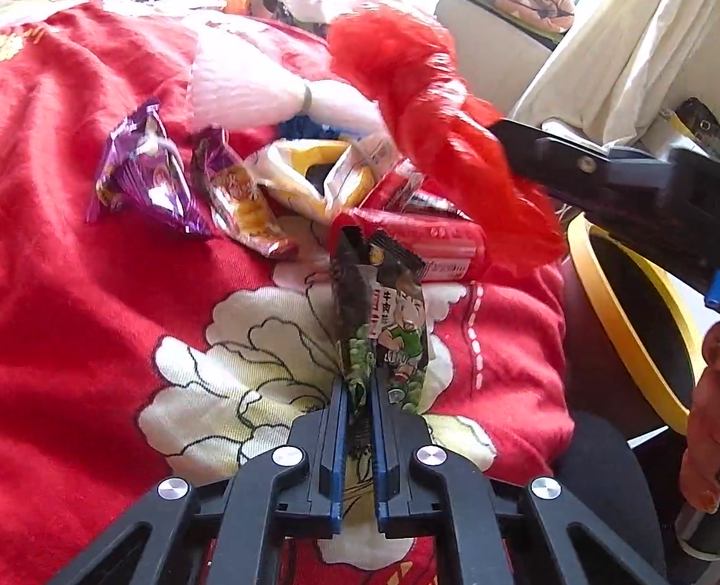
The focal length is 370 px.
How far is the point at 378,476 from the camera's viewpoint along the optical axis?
73mm

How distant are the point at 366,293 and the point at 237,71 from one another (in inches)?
5.24

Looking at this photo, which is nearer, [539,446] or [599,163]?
[599,163]

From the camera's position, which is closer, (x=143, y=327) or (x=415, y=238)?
(x=143, y=327)

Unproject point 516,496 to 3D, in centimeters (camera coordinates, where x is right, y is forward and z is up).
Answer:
(3.5, 6.7, -4.5)

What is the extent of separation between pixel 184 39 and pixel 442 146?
12.82 inches

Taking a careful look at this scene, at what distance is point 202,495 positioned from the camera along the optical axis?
0.068 m

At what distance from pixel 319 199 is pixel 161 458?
0.400 ft

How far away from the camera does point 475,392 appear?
0.513ft

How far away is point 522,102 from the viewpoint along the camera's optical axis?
3.537 feet

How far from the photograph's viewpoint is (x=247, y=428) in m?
0.096

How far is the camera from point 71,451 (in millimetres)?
77

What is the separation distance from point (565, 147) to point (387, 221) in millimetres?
83

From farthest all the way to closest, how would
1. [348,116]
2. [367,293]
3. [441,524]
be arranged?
[348,116], [367,293], [441,524]

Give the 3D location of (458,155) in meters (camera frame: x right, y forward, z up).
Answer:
(0.029, 0.101, 0.041)

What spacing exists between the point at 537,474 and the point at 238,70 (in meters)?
0.245

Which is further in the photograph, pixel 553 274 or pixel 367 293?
pixel 553 274

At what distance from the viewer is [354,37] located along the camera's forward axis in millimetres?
113

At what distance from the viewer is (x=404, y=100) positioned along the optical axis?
0.377 ft

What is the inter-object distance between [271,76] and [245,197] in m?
0.077

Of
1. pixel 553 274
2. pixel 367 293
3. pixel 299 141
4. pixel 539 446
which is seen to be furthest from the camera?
pixel 553 274

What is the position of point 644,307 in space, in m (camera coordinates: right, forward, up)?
(0.383, 0.383, -0.019)

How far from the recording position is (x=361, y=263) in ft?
0.410
